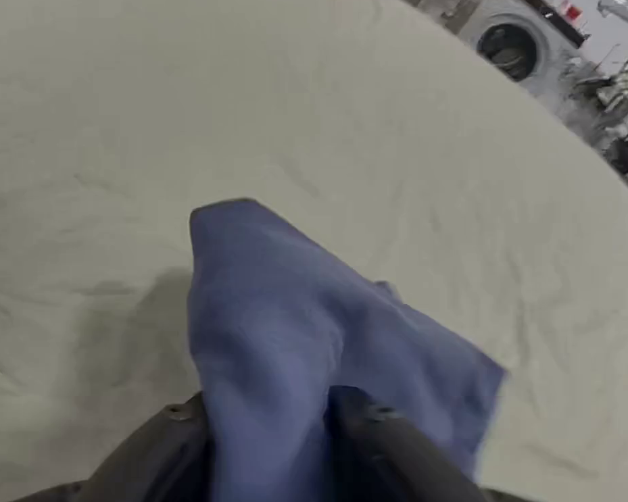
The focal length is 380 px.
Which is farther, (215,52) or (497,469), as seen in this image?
(215,52)

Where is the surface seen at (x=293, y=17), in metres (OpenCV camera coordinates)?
(-0.026, -0.327, 0.470)

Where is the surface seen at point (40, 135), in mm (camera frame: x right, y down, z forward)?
(-184, -75, 205)

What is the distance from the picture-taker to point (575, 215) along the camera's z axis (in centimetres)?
56.8

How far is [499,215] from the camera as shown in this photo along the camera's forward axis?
0.423m

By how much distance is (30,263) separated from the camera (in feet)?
0.554

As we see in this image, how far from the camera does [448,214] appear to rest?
14.52 inches

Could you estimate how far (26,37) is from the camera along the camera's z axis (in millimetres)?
237

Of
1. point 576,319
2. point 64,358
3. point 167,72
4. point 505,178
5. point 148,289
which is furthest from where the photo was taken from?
point 505,178

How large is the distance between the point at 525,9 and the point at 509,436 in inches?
81.51

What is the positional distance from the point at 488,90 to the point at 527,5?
55.13 inches

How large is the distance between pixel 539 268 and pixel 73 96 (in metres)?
0.497

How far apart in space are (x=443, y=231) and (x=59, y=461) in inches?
13.45

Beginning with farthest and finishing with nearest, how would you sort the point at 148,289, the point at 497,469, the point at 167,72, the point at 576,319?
the point at 576,319 → the point at 167,72 → the point at 497,469 → the point at 148,289

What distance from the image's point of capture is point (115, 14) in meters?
0.305

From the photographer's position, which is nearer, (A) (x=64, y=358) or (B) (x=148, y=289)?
(A) (x=64, y=358)

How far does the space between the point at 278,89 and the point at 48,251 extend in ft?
0.860

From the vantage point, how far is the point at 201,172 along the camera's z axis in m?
0.255

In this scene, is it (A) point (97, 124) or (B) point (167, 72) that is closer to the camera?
(A) point (97, 124)

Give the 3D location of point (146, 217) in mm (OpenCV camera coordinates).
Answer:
(-102, -19, 218)

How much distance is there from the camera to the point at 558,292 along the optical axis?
0.401m

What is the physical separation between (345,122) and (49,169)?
0.276 metres

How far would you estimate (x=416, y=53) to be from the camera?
618 millimetres
